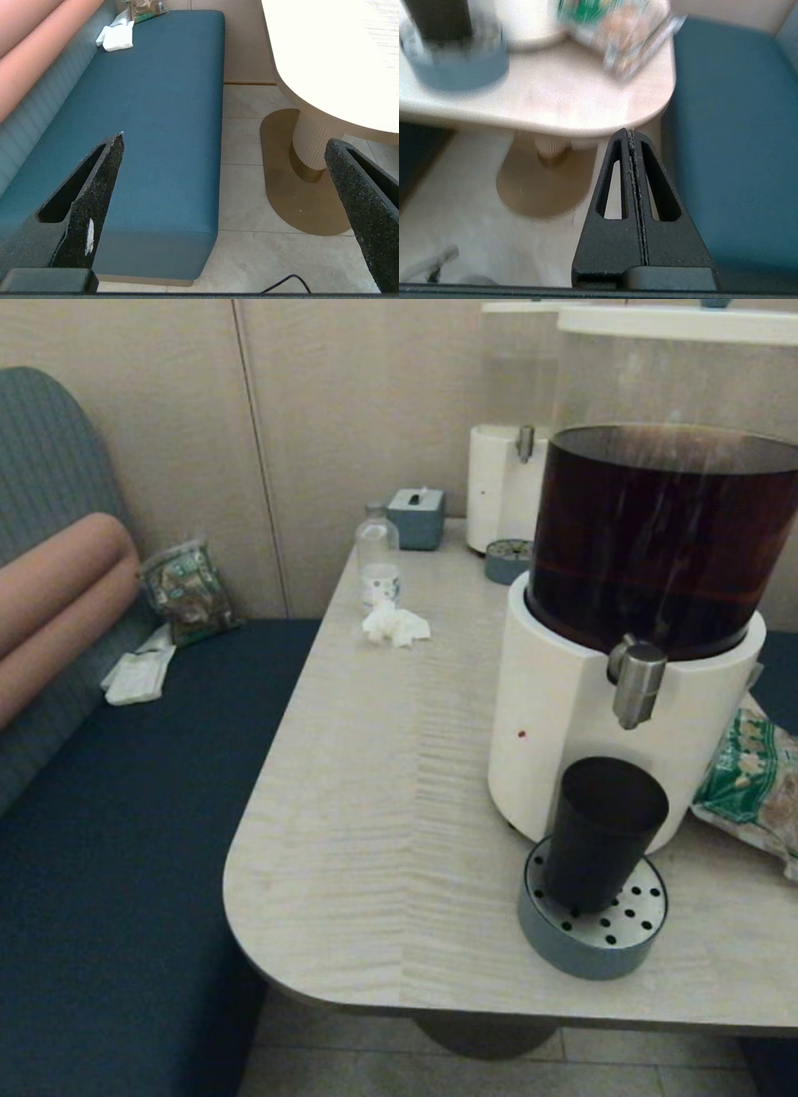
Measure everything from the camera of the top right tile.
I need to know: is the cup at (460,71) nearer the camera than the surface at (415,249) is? yes
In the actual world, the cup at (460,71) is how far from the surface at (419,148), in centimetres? roughly 80.9 cm
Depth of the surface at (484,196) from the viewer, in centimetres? roughly 101.5 cm
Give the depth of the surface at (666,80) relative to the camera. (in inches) roughly 14.9 in
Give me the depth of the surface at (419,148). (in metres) roughly 0.949 m
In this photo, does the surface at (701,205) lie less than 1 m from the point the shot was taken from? yes
